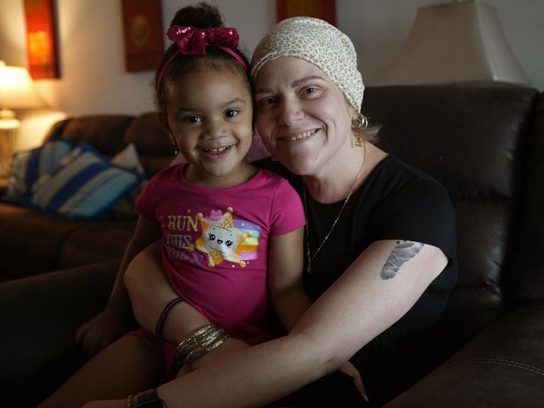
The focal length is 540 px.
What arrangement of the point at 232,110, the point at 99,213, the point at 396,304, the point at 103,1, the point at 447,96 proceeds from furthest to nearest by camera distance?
the point at 103,1, the point at 99,213, the point at 447,96, the point at 232,110, the point at 396,304

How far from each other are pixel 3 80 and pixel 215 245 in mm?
3962

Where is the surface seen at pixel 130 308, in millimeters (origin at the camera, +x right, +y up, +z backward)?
(-361, -266, -1386)

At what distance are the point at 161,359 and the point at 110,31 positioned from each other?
11.4 feet

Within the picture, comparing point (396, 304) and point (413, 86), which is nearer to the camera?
point (396, 304)

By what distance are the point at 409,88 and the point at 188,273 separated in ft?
2.53

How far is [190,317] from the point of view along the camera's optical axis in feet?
3.70

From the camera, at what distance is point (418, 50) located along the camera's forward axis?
2.11 meters

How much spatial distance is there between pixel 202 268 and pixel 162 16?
2867mm

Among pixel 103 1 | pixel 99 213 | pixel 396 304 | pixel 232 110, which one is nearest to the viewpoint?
pixel 396 304

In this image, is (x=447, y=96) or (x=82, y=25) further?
(x=82, y=25)

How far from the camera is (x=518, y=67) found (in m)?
2.07

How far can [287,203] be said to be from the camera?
1183 mm

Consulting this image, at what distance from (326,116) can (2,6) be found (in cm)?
496

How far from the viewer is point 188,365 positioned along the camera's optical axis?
1.08 m

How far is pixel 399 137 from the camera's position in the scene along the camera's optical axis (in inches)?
54.2

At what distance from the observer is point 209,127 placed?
113 centimetres

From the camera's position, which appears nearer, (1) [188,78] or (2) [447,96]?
(1) [188,78]

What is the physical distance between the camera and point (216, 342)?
3.54 ft

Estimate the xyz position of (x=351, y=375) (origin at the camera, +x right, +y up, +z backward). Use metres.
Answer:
(0.15, -0.32, -1.02)

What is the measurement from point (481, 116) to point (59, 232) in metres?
2.14

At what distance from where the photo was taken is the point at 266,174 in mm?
1238

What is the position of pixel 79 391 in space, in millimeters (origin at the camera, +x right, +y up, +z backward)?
(-402, -392, -1137)
